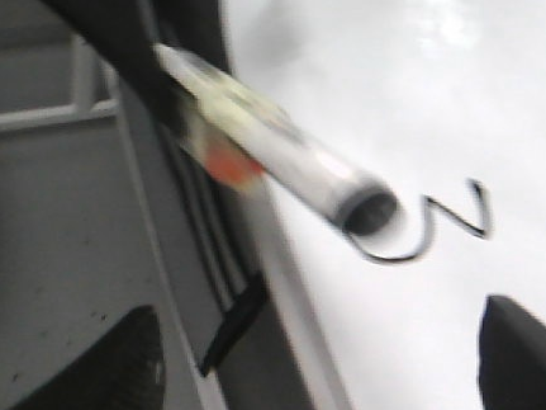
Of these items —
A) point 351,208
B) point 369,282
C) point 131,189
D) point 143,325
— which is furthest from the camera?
point 131,189

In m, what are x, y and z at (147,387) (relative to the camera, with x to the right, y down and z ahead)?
(-0.020, 0.029, 0.102)

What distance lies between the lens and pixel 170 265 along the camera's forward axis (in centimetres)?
69.2

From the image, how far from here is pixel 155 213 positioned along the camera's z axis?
71.1 cm

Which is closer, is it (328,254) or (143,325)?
(143,325)

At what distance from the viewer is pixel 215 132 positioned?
0.18 meters

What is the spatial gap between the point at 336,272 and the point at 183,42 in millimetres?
159

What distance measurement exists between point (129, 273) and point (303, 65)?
90.4 centimetres

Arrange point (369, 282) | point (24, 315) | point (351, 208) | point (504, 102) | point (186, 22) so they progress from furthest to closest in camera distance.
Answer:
point (24, 315) → point (369, 282) → point (504, 102) → point (186, 22) → point (351, 208)

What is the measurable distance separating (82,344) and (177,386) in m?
0.18

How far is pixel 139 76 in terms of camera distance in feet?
0.61

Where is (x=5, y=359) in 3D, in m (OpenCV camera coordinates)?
(-0.433, 0.251, 1.076)

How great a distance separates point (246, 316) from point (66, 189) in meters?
0.81

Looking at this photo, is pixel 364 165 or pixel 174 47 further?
pixel 364 165

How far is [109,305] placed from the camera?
114.9 centimetres

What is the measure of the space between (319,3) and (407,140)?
98 millimetres

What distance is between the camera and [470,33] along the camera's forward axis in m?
0.29

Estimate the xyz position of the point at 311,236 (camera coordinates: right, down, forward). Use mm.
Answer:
(20, 17, 329)

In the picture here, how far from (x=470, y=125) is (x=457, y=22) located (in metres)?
0.05

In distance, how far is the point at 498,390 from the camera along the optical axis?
0.10m

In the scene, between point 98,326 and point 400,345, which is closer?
point 400,345

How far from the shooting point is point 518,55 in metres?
0.28

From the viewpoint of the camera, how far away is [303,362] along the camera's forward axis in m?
0.32
